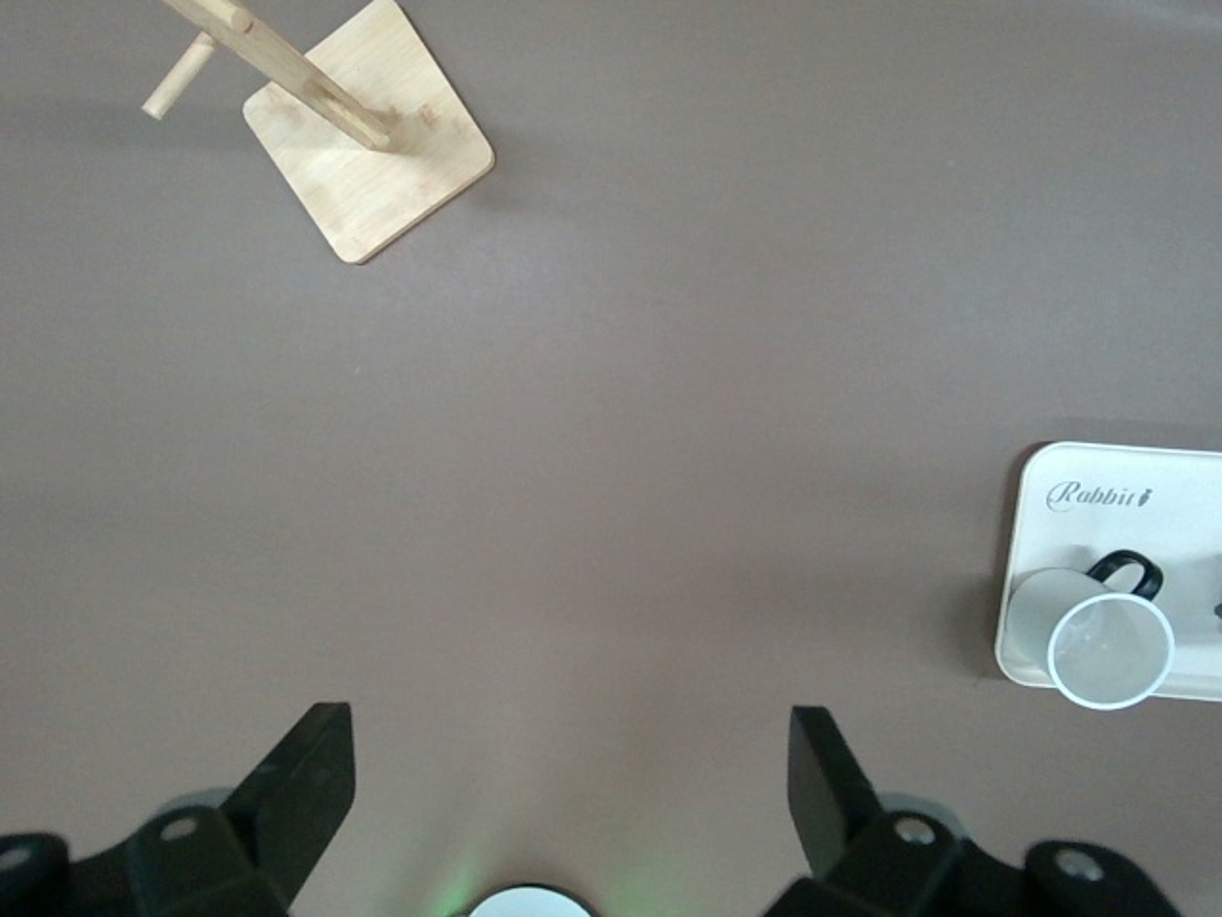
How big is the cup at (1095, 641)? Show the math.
Real size ~ 10.9 cm
Opposite edges: (1078, 572), (1113, 709)
Apparent size = sqrt((1113 - 1078)**2 + (709 - 572)**2) = 141 px
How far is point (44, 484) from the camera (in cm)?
68.7
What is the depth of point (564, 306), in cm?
63.9
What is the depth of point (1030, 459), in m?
0.632
